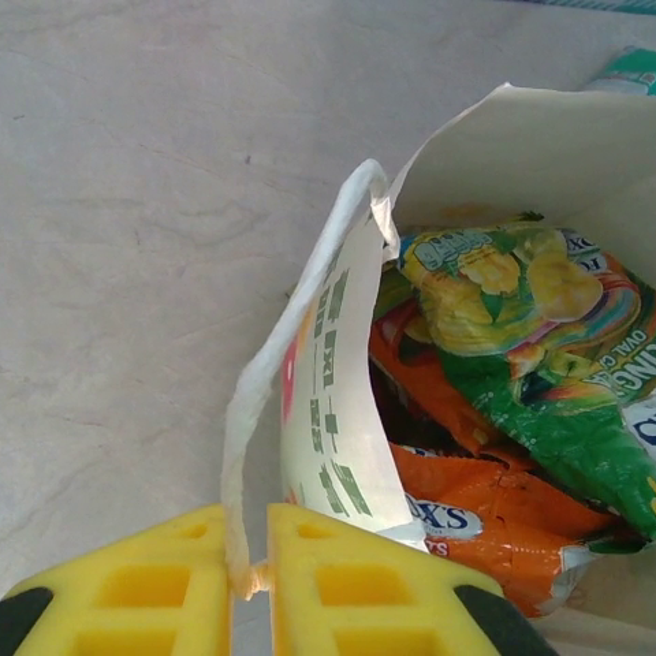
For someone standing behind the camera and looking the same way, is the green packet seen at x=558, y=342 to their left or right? right
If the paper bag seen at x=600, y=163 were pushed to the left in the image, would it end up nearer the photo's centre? yes
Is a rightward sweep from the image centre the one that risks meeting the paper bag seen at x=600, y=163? yes
